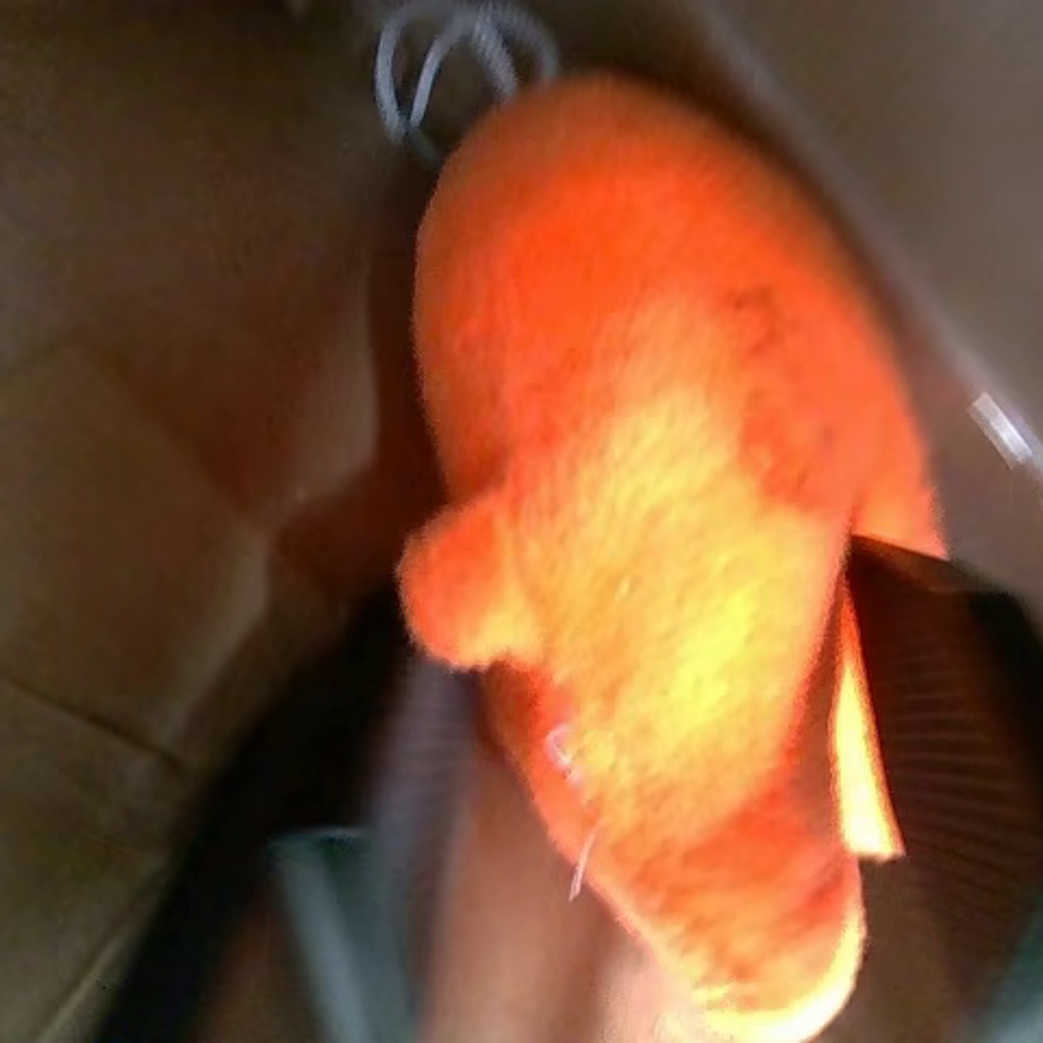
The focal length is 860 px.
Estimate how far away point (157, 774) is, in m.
0.073
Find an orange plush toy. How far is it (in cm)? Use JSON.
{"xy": [659, 568], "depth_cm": 7.9}
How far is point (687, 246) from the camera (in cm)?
8.8
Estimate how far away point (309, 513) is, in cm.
8.4
